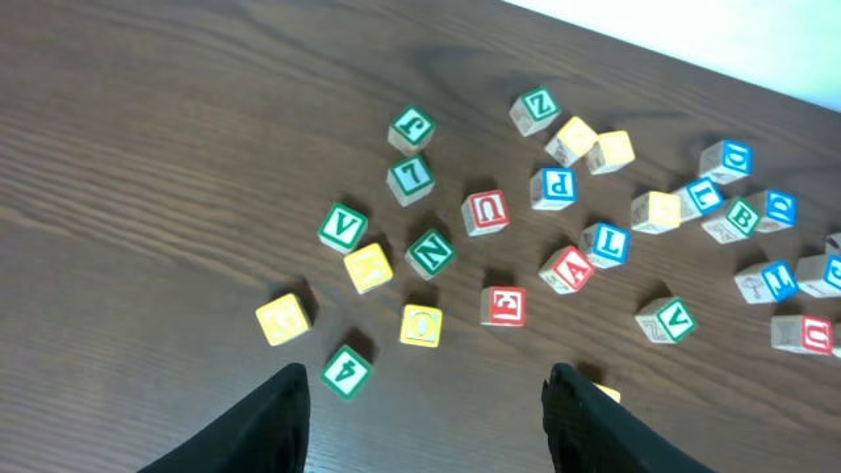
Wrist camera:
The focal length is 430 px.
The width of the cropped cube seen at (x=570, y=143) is 4 centimetres.
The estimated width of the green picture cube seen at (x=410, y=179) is 4 centimetres.
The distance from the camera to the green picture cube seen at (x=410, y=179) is 36 centimetres.
